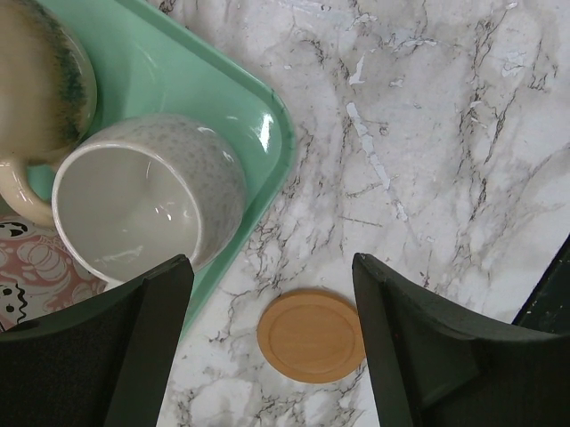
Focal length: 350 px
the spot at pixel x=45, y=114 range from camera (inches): 7.0
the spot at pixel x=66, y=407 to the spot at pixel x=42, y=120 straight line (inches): 6.4
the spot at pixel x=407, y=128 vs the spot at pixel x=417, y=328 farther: spot at pixel x=407, y=128
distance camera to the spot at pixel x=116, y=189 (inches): 8.4
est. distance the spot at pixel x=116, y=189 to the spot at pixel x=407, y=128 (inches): 7.4
